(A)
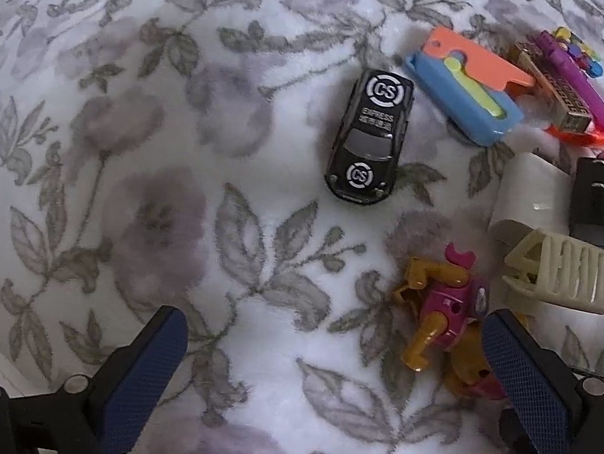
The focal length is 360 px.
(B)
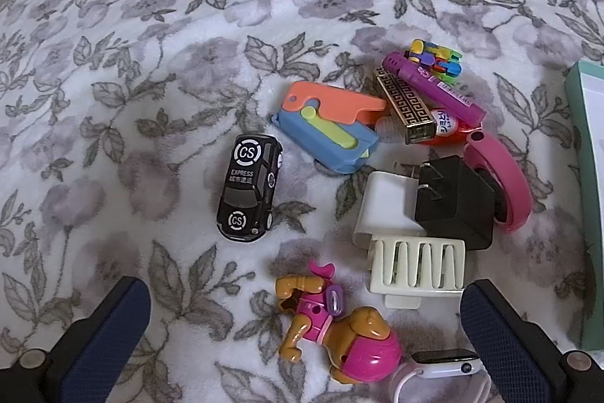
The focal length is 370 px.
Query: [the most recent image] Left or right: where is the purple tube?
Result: right
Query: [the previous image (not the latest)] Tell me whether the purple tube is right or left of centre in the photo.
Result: right
